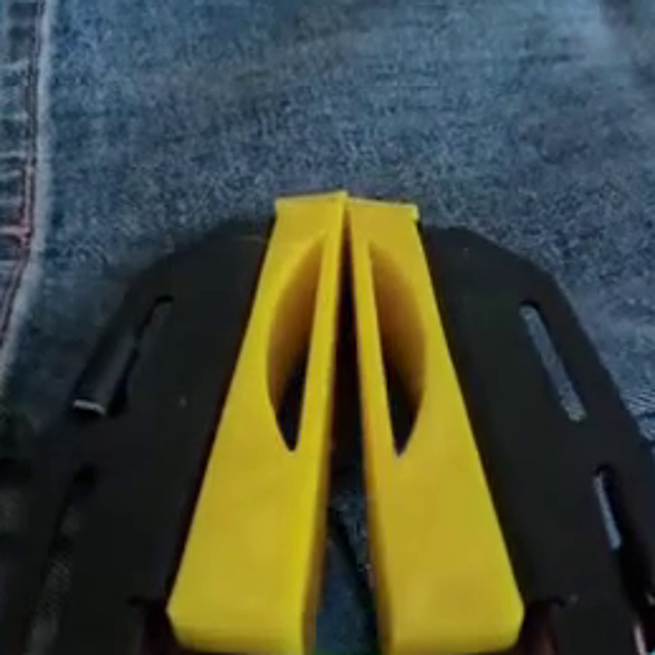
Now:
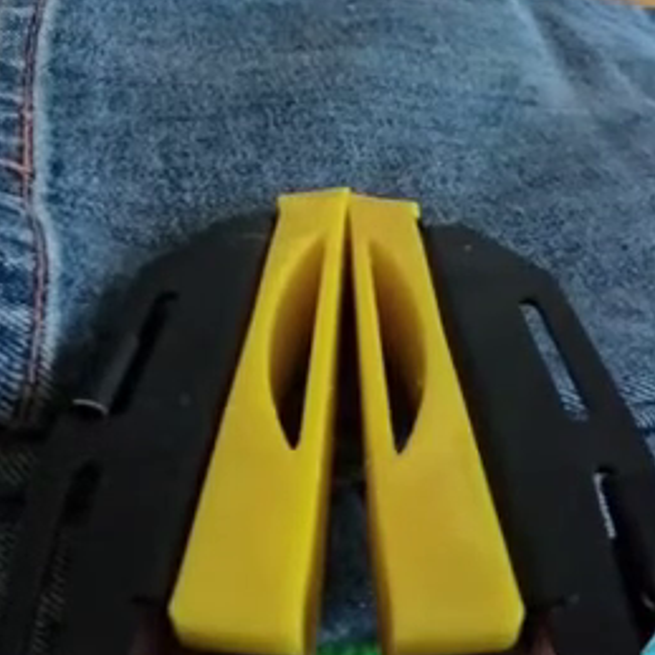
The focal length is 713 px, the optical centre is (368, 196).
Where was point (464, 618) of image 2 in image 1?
on the gripper
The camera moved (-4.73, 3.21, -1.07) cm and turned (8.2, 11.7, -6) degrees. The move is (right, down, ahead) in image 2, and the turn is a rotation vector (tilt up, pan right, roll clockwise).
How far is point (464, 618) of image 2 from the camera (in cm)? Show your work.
Same point in image 1: it moves with the camera, so can't triangulate
Depth ~ 6.1 cm
